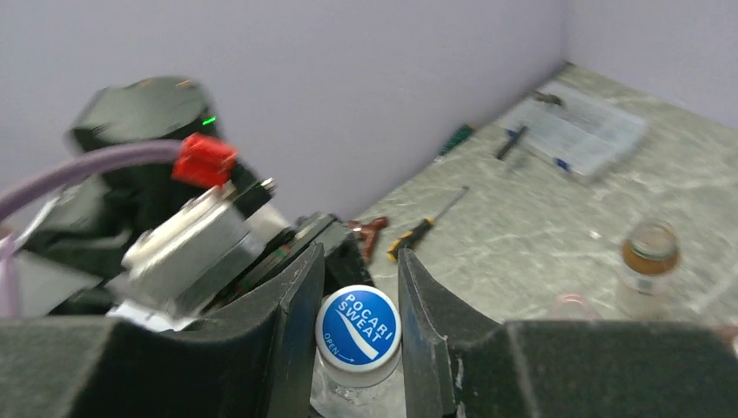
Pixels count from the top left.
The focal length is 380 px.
The distance from the camera to pixel (561,131) is 25.8 inches.
The real-world distance between pixel (615,61) and pixel (486,126) is approximately 10.2 inches.
The distance from the camera to pixel (310,154) is 27.3 inches.
